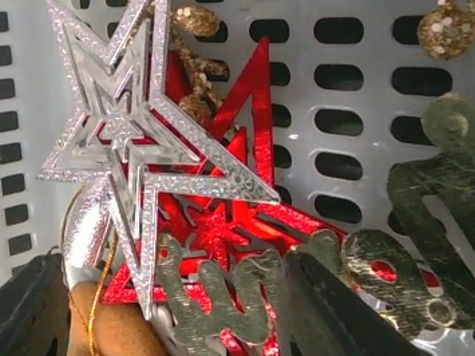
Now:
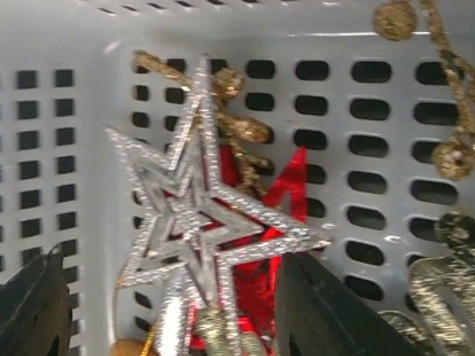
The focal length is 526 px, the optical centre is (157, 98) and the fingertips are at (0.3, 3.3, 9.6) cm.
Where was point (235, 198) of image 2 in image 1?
[174, 115]
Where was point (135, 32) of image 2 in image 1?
out of view
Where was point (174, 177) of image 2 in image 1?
[112, 73]
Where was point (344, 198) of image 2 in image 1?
[312, 100]
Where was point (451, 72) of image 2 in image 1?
out of view
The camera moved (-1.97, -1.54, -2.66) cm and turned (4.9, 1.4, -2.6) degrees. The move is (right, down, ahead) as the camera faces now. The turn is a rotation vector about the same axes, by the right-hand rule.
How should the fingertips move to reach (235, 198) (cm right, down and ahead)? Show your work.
Same point in image 1: (174, 115)
Lens distortion: small
With the camera's turn undone = (174, 115) rotated by (-4.9, -1.4, 2.6) degrees = (159, 161)
Shift in x = 159 - 235 = -76 px
Pixels from centre = 159 - 157 = 2 px
Depth = (focal length · move right - pixels from centre · move ahead) / shift = (526 · (-1.97) - 2 · (-2.66)) / (-76) = (-1036.22 - (-5.32)) / (-76) = -1030.9 / (-76) = 13.6 cm
Right of the camera = (x - centre x) · depth / focal length = (235 - 157) · 13.6 / 526 = 2.0 cm
Down from the camera = (y - centre y) · depth / focal length = (198 - 98) · 13.6 / 526 = 2.6 cm
From the fingertips = (right, down, depth) - fingertips = (2.0, 2.6, 13.6) - (0.3, 3.3, 9.6) = (1.7, -0.7, 4.0) cm
Is that point where the fingertips would close? no
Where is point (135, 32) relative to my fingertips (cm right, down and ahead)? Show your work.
Same point in image 1: out of view, so can't triangulate
Depth by eye ≈ 18.0 cm
Right of the camera = (x - centre x) · depth / focal length = (135 - 157) · 18.0 / 526 = -0.8 cm
Down from the camera = (y - centre y) · depth / focal length = (32 - 98) · 18.0 / 526 = -2.3 cm
From the fingertips = (right, down, depth) - fingertips = (-0.8, -2.3, 18.0) - (0.3, 3.3, 9.6) = (-1.1, -5.6, 8.4) cm
Is that point where the fingertips would close? no
